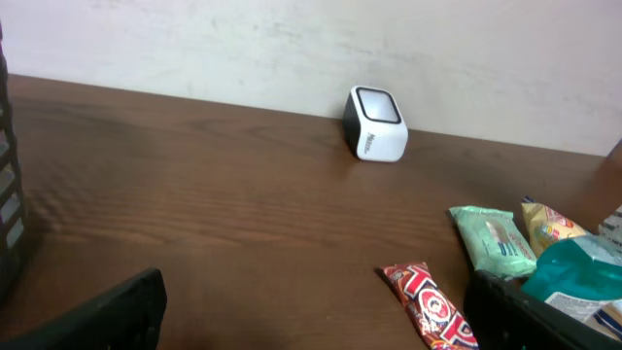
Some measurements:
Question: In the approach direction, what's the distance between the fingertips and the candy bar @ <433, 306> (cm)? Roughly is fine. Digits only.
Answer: 13

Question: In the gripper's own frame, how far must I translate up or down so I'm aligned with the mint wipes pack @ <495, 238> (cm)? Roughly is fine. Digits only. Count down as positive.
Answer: 15

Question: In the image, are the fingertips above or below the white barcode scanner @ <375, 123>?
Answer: below

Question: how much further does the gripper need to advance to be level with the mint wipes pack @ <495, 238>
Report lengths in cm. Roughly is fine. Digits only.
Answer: 22

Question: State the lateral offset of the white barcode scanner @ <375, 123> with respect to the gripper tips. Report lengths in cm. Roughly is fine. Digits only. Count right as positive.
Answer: 10

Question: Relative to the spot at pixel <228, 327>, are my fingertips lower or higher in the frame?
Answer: higher

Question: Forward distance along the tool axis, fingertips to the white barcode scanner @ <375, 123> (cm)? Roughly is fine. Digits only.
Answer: 41

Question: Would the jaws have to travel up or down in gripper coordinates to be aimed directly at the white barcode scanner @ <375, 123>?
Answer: down

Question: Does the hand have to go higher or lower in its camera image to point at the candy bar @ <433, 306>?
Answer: down

